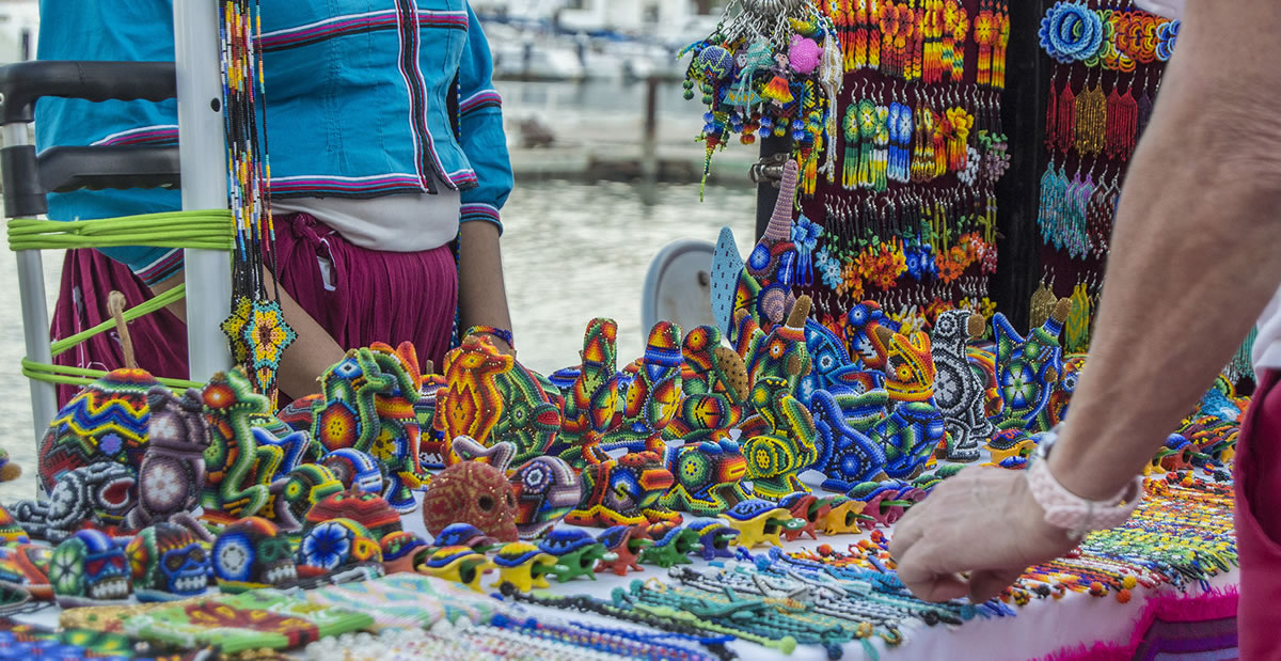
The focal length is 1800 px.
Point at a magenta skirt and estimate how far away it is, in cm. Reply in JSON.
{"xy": [305, 271], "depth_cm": 177.6}
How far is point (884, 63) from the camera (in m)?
2.407
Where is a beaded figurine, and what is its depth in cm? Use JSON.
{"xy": [960, 384], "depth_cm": 175.6}
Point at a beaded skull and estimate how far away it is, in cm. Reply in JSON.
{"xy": [472, 501], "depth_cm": 133.6}
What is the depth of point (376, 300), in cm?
182.8
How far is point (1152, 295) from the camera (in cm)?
104.6
